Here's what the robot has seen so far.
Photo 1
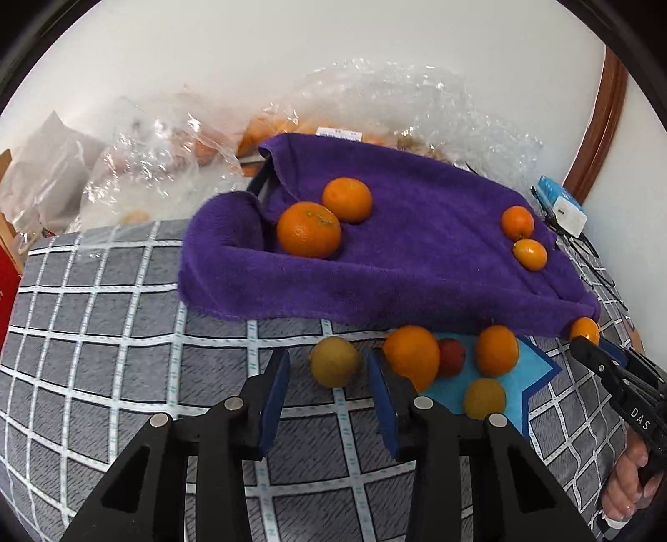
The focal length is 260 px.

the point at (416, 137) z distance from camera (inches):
11.9
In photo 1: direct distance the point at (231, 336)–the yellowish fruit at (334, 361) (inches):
2.3
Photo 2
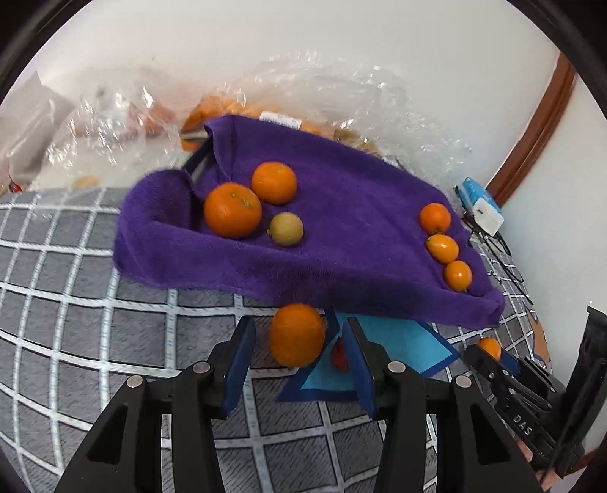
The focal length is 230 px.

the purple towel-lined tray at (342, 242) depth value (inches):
7.7
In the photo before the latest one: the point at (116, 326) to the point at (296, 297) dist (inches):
4.7
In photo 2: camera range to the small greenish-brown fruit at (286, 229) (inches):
6.3
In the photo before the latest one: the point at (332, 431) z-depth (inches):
4.3
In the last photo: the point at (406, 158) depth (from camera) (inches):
12.3
